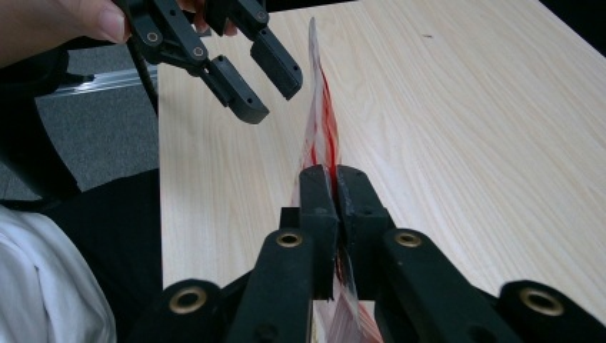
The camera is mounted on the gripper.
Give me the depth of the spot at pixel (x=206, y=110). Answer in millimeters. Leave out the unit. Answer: 368
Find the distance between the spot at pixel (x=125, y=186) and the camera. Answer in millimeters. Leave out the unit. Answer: 400
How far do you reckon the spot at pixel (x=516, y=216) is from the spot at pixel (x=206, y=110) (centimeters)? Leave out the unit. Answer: 35.0
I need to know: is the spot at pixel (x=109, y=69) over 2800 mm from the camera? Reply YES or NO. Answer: NO.
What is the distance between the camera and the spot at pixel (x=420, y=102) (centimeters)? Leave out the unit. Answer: 37.8
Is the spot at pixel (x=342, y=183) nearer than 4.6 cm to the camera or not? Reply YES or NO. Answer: NO.
